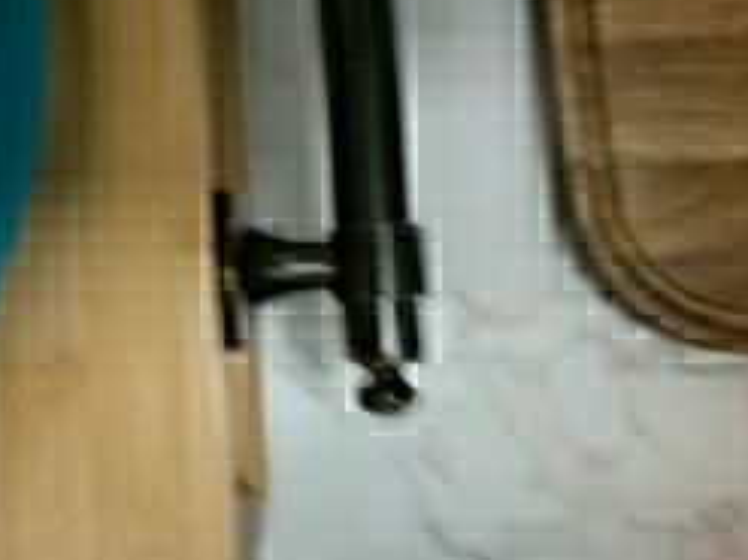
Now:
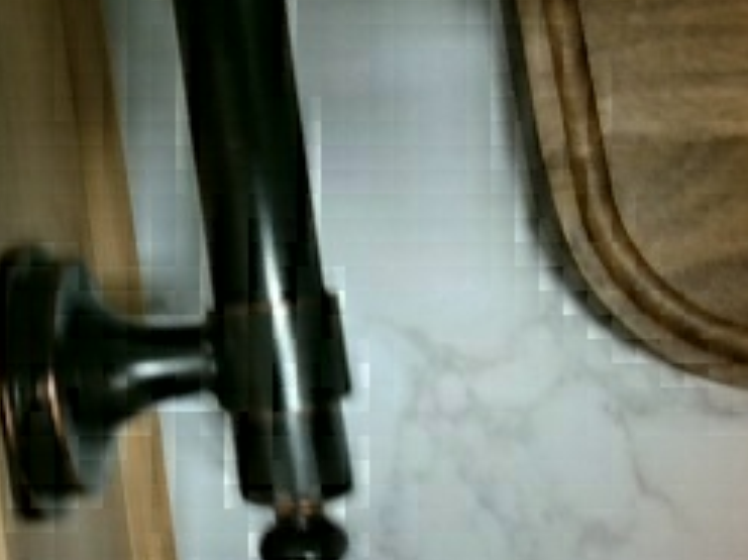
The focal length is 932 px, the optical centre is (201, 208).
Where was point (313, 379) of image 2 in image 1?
[401, 278]
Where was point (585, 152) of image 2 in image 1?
[599, 164]
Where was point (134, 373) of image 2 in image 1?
[278, 269]
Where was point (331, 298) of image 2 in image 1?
[418, 229]
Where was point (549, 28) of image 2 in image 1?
[576, 71]
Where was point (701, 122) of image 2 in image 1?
[687, 148]
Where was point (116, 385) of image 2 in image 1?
[267, 273]
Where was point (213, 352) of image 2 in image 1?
[333, 258]
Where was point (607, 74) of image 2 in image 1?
[617, 108]
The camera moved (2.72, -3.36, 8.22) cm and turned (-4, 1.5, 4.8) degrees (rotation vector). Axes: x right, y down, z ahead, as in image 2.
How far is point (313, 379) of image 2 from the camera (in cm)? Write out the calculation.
In image 1: (401, 278)
Lens distortion: small
With the camera's turn undone = (401, 278) rotated by (4, -1.5, -4.8) degrees = (378, 197)
Parallax in y = 197 - 379 = -182 px
Pixels from centre = 197 - 208 = -11 px
Depth = (focal length * move down - pixels from centre * move ahead) / parallax = (932 * (-3.36) - (-11) * 8.22) / (-182) = (-3131.52 - (-90.42)) / (-182) = -3041.1 / (-182) = 16.7 cm
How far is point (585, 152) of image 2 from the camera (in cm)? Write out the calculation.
In image 1: (599, 164)
Lens distortion: small
With the camera's turn undone = (599, 164) rotated by (4, -1.5, -4.8) degrees = (565, 67)
Parallax in y = 67 - 152 = -85 px
Pixels from centre = 67 - 208 = -141 px
Depth = (focal length * move down - pixels from centre * move ahead) / parallax = (932 * (-3.36) - (-141) * 8.22) / (-85) = (-3131.52 - (-1159.02)) / (-85) = -1972.5 / (-85) = 23.2 cm
